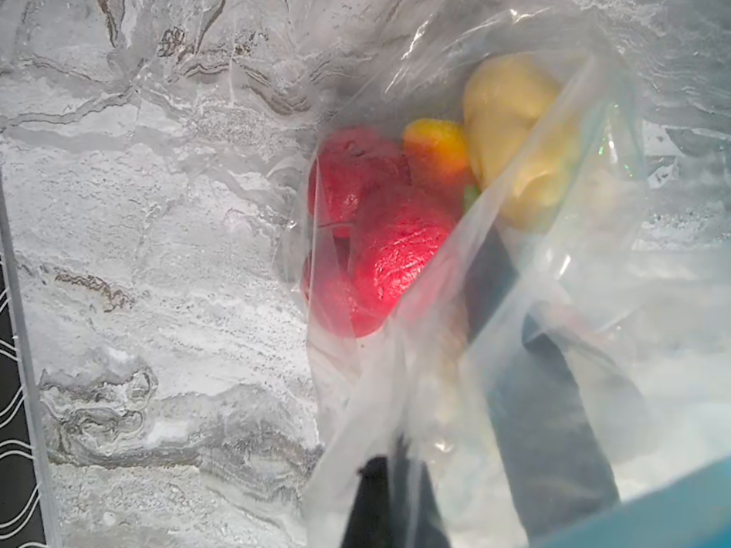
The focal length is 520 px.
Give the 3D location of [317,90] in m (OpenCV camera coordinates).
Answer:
(-0.032, -0.115, 0.335)

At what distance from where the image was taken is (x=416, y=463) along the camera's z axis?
0.308ft

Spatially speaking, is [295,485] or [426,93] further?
[295,485]

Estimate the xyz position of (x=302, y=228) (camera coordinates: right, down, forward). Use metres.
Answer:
(-0.041, -0.031, 0.352)

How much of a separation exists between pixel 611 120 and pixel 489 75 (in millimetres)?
78

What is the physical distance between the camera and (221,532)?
1.315ft

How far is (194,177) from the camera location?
370 mm

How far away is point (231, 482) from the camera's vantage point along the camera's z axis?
0.393m

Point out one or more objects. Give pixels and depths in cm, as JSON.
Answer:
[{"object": "potato", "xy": [515, 130], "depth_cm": 26.8}]

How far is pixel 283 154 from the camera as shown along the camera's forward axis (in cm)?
34.9

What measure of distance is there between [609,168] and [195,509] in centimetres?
35.6

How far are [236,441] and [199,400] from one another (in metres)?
0.038

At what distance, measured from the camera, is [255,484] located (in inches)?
15.28

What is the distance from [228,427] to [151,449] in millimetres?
66

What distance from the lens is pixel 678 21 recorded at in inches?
10.56

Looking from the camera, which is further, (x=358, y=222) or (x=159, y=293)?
(x=159, y=293)

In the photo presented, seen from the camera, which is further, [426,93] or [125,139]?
[125,139]

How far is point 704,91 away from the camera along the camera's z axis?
27.0 centimetres
